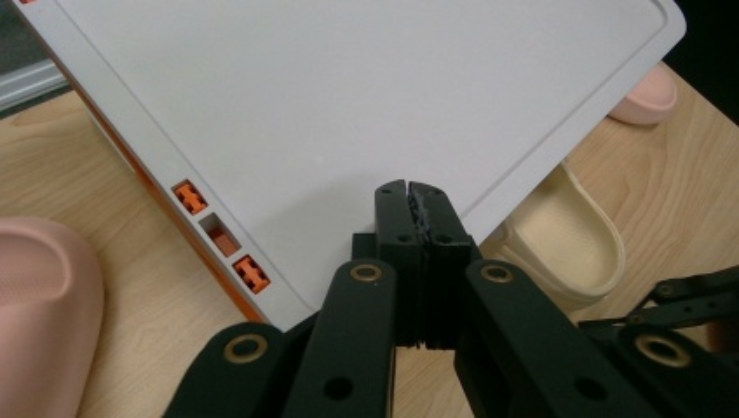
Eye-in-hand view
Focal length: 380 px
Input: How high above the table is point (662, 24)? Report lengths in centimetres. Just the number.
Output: 17
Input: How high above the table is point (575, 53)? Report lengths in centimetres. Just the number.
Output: 17
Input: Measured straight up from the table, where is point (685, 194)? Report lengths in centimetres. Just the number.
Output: 0
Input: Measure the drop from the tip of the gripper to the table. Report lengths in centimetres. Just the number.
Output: 17
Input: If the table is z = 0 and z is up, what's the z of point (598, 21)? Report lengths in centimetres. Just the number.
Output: 17
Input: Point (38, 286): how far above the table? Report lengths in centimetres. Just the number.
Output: 3
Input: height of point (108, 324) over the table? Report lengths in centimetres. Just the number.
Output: 0
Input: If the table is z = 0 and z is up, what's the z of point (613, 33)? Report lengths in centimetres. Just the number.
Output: 17
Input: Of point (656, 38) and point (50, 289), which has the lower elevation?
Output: point (50, 289)
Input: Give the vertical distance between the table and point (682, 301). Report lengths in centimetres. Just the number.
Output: 11
